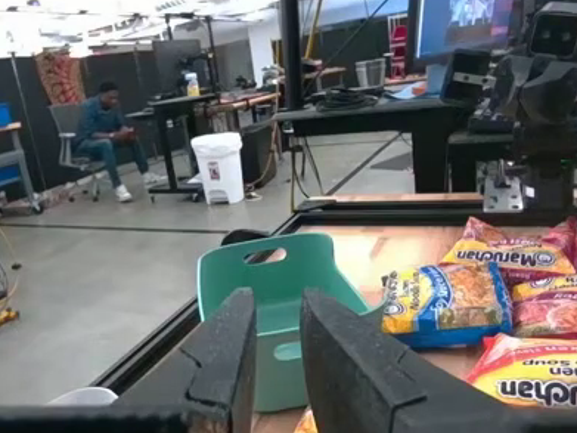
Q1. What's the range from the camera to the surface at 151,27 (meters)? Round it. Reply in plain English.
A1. I'd say 5.5 m.

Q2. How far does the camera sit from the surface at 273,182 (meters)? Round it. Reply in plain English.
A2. It's about 4.8 m away.

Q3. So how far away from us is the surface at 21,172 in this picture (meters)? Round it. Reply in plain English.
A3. It's about 4.5 m away.

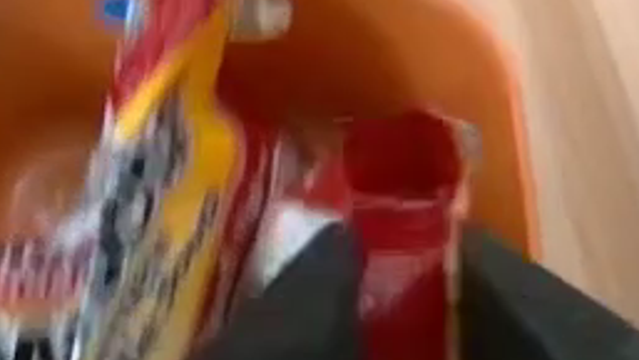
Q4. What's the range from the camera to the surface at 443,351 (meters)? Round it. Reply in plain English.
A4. I'd say 0.1 m.

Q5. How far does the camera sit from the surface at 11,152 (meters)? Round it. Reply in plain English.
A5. It's about 0.2 m away.

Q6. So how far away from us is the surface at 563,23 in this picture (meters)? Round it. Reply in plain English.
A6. It's about 0.3 m away.

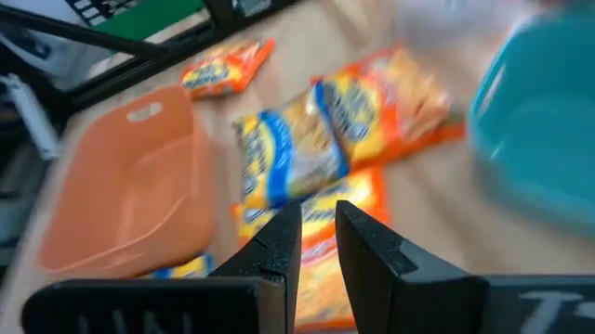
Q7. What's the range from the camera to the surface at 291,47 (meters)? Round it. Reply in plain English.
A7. I'd say 0.5 m.

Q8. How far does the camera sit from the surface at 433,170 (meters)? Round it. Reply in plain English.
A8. It's about 0.3 m away.

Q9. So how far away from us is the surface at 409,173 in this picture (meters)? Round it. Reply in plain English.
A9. It's about 0.3 m away.

